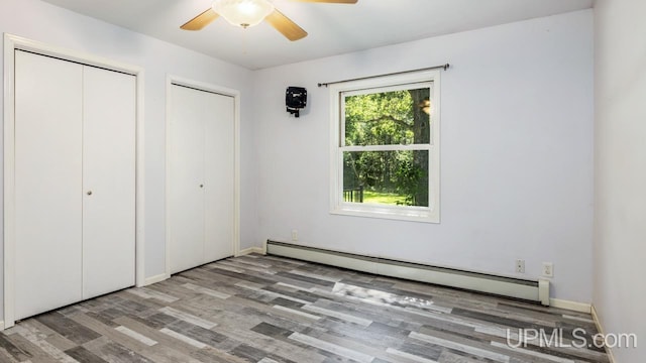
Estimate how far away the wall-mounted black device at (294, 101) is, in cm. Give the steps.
Edge pixels: (296, 86), (296, 117)
Real span ≈ 38.0 cm
Apparent span = 117 - 86 = 31 px
Focal length ≈ 350 px
Depth = focal length × real span / apparent span = 350 × 38.0 / 31 = 429.0 cm
